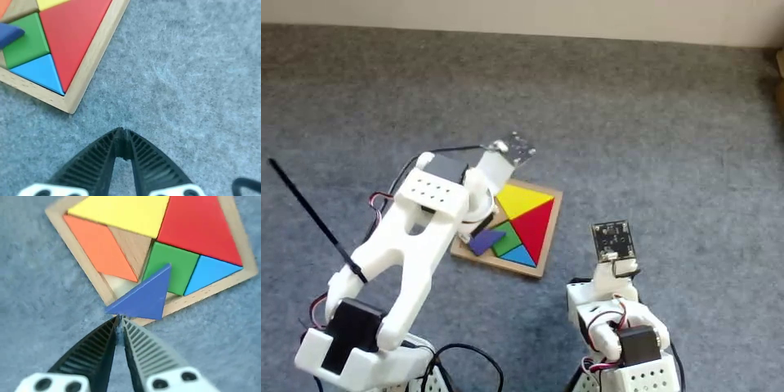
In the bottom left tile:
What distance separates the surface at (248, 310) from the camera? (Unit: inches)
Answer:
6.3 in
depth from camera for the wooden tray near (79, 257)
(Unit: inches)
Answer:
5.7 in
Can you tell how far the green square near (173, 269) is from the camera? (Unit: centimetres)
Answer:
14.3 cm
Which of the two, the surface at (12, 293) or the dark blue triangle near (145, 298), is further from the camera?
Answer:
the surface at (12, 293)
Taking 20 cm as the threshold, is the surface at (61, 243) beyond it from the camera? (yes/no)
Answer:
no
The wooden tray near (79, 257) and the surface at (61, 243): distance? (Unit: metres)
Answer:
0.021 m
